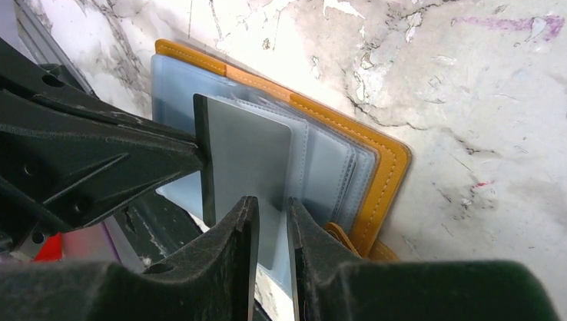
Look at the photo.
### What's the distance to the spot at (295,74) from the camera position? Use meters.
Roughly 0.145m.

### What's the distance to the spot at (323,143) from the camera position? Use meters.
Roughly 0.134m.

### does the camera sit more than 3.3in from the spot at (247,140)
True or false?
True.

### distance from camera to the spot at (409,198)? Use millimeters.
Roughly 121mm.

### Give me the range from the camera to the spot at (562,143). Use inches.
Roughly 3.4in.

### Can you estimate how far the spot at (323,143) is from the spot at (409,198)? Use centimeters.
Roughly 3.8cm.

